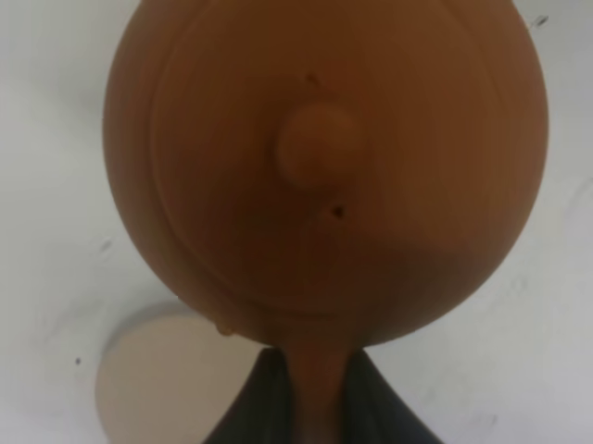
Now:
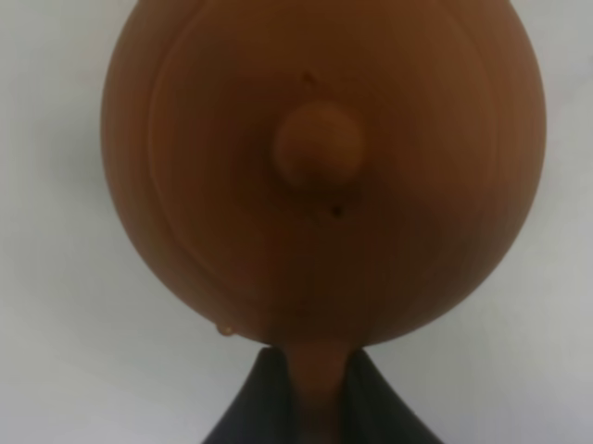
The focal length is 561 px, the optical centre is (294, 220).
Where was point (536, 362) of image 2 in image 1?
out of view
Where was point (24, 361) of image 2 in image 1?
out of view
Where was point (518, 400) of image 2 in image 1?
out of view
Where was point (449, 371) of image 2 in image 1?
out of view
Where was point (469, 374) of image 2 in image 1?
out of view
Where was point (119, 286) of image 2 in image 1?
out of view
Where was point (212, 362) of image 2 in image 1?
out of view
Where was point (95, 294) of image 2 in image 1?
out of view
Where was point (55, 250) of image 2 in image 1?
out of view
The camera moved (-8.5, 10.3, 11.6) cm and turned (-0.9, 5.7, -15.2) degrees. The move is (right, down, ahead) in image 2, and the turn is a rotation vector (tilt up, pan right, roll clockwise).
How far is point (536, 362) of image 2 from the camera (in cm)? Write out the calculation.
In image 1: out of view, so can't triangulate
Depth by eye ≈ 22.2 cm
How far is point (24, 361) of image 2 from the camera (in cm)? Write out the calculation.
In image 1: out of view, so can't triangulate
Depth by eye ≈ 28.5 cm
